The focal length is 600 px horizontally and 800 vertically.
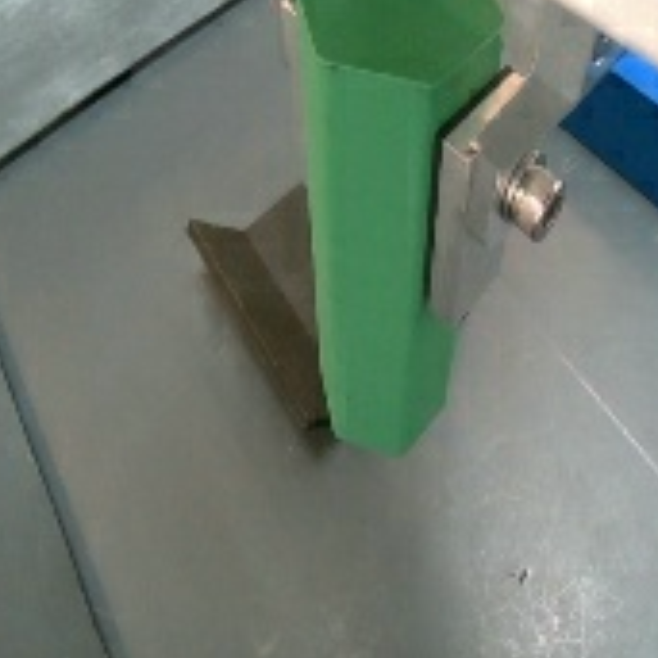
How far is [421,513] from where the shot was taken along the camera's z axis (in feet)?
0.96

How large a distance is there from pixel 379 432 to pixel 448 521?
0.14m

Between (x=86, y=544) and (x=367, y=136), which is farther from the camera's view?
(x=86, y=544)

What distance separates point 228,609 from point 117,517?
7.3 cm

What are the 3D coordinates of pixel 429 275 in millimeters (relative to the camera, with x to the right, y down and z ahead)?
(22, -9, 131)

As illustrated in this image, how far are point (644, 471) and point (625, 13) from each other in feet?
0.84

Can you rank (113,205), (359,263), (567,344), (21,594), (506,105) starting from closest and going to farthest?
(506,105) < (359,263) < (21,594) < (567,344) < (113,205)

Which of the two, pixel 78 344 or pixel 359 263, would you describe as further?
pixel 78 344

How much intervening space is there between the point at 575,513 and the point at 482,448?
49 mm

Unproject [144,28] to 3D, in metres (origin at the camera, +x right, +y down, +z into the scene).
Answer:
(-0.134, -0.164, 0.446)

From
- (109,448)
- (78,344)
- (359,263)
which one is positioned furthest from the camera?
(78,344)

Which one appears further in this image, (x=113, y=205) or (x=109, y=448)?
(x=113, y=205)

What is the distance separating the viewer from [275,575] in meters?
0.29

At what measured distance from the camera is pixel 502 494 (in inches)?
11.37

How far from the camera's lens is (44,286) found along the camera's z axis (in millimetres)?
386

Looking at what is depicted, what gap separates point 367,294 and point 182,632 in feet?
0.68

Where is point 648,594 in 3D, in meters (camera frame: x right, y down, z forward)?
(0.144, 0.090, 0.260)

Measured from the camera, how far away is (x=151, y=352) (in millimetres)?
354

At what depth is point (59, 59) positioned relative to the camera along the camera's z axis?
43.4 cm

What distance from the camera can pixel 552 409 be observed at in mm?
301

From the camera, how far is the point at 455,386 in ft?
1.03

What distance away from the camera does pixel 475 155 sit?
0.10 metres

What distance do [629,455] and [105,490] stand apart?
269 millimetres
